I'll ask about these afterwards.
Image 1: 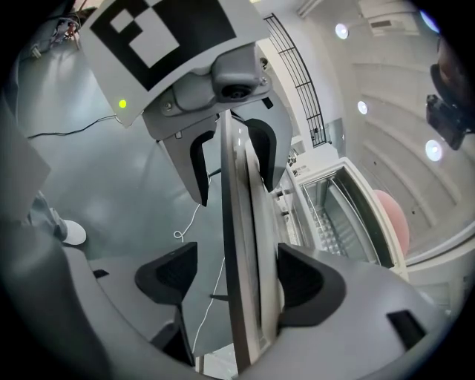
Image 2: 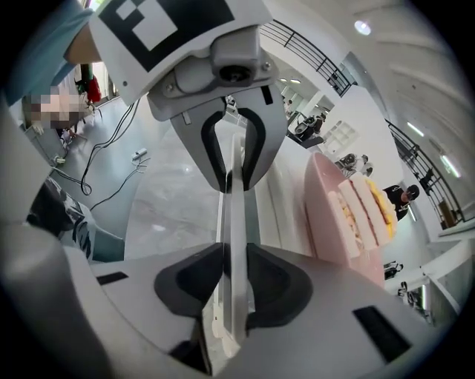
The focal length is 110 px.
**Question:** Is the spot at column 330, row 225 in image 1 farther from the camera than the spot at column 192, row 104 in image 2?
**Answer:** Yes.

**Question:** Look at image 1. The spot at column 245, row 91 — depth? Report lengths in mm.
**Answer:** 83 mm.

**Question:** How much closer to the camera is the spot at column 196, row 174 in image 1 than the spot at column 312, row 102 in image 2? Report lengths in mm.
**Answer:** 3118 mm.

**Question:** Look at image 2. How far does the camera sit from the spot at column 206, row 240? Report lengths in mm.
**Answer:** 278 mm.

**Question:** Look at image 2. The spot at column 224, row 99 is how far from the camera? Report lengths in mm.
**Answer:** 79 mm.

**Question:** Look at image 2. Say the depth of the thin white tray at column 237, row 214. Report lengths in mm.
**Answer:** 114 mm.

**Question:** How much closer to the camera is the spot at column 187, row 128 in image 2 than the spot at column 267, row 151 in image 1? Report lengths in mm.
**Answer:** 36 mm.

